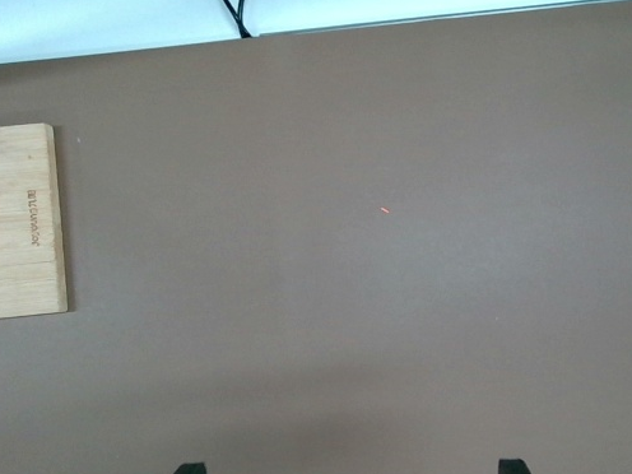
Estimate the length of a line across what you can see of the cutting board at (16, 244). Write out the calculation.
Real span ≈ 23.8 cm
Edges: (8, 126), (22, 315)
Span in the image = sqrt((22 - 8)^2 + (315 - 126)^2) = 190 px
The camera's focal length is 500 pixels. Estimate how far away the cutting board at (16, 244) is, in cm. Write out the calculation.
Distance from the camera = focal length * real span / span in the image = 500 * 23.8 / 190 = 62.6 cm
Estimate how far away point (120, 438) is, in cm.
61.6
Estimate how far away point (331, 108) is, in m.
0.623
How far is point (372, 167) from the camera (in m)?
0.621
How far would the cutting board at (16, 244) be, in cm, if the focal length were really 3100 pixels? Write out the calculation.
Distance from the camera = focal length * real span / span in the image = 3100 * 23.8 / 190 = 388.3 cm
